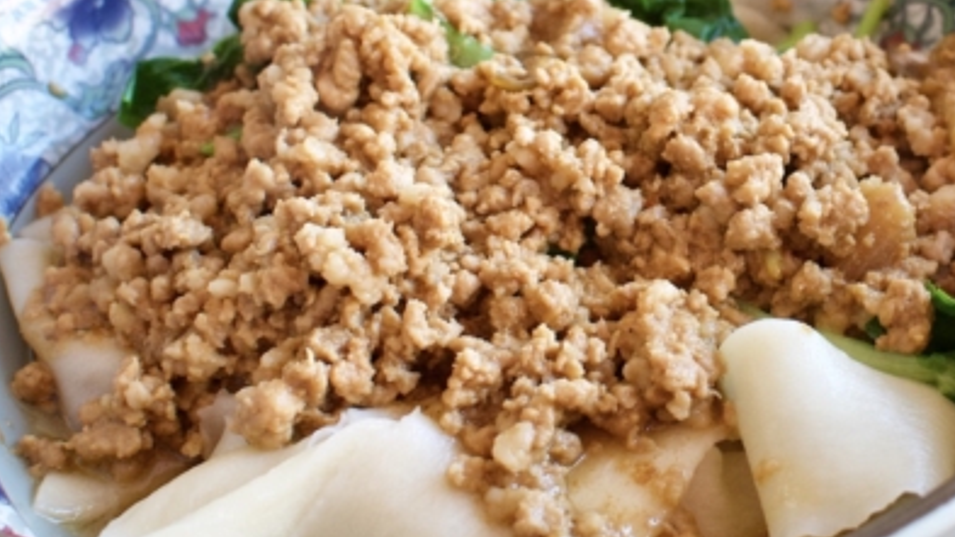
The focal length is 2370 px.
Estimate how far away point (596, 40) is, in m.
0.372
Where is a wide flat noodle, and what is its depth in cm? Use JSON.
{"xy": [321, 528], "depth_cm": 32.4}
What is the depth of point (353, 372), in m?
0.331
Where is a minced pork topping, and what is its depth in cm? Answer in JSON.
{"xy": [511, 234], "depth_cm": 34.3}
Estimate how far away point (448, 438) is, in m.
0.330
